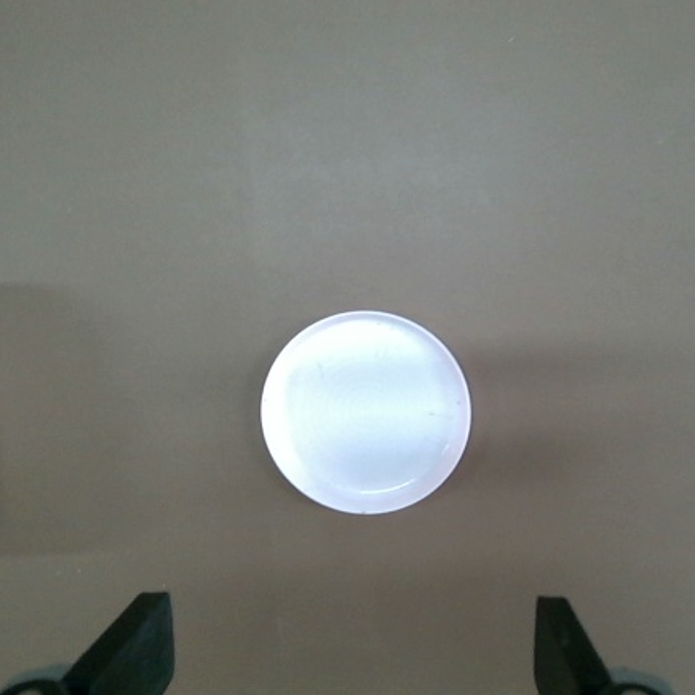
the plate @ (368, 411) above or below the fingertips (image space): above
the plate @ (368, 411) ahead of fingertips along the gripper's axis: 0.400 m
